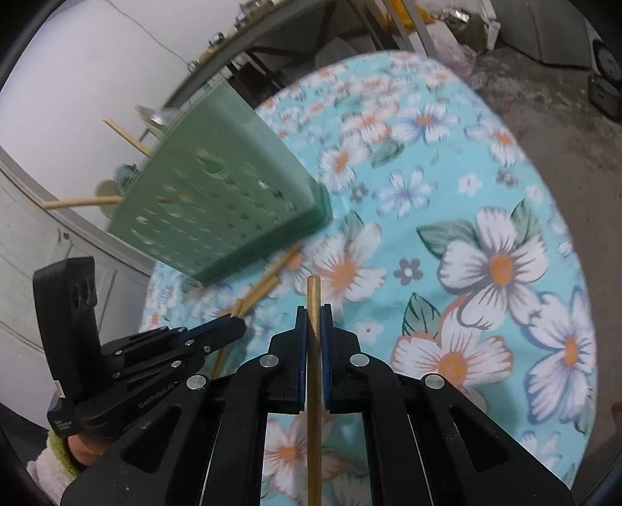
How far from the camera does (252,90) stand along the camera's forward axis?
1276mm

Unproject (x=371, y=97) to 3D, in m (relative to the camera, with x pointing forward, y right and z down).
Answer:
(0.239, 0.066, -0.192)

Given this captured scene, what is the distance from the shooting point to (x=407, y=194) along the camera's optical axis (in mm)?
157

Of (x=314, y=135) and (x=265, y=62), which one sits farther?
(x=265, y=62)

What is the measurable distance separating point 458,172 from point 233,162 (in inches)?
6.05

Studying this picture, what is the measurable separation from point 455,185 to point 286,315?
0.501ft

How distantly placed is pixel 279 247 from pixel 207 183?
0.088 m

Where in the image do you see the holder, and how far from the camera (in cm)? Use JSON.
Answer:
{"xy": [226, 206], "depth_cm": 17.4}

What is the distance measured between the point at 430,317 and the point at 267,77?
1.987 m

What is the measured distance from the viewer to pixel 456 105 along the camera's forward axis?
0.168 meters

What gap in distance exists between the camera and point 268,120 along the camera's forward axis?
377 mm

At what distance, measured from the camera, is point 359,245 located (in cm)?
16.4

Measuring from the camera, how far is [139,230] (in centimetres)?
17.8

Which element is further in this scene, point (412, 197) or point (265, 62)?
point (265, 62)

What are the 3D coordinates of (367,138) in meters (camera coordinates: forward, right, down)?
(0.204, 0.048, -0.111)

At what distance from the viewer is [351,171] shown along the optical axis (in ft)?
0.658

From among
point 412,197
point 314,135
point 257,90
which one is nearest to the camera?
point 412,197

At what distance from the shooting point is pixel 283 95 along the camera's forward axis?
0.374 metres
